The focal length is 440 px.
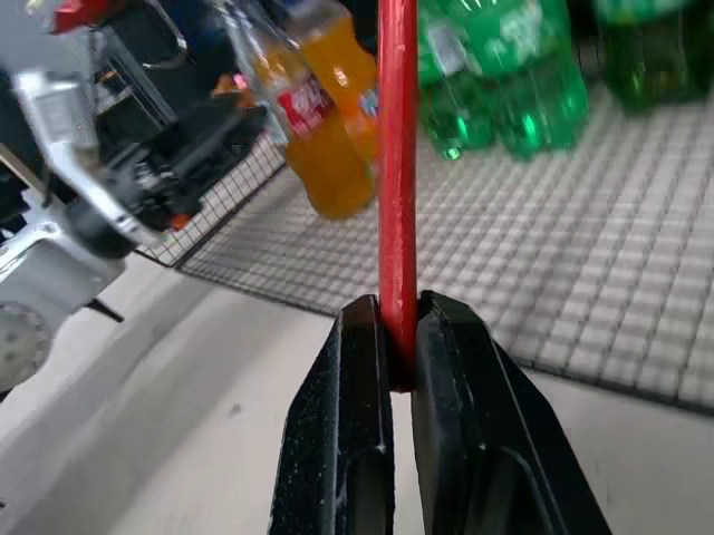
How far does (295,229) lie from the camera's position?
38.8 cm

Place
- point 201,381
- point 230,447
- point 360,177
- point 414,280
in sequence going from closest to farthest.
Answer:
point 414,280, point 230,447, point 201,381, point 360,177

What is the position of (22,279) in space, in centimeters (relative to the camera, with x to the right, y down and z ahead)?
(-20.2, 0.8, 26.6)

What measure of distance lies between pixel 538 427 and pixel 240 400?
8.69 inches

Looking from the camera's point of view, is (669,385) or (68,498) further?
(68,498)

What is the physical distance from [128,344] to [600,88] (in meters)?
0.424

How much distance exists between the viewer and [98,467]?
10.56 inches

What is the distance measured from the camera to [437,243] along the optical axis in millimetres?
282

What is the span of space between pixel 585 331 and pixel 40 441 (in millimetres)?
372

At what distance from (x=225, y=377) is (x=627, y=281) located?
22.8 centimetres

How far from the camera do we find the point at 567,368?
17.8 cm

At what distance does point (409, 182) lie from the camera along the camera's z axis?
3.48 inches

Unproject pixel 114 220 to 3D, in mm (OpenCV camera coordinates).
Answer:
(-148, -29, 270)

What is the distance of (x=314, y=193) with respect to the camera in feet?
1.166

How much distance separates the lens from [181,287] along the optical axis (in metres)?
0.408

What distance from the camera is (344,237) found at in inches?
13.33

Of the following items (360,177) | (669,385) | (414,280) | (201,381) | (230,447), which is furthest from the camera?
(360,177)

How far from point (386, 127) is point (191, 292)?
34.1 centimetres

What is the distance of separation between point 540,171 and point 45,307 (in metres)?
0.331

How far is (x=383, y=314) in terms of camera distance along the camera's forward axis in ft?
0.289

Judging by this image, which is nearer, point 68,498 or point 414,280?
point 414,280

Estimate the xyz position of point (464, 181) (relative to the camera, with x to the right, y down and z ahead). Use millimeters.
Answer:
(82, -63, 322)
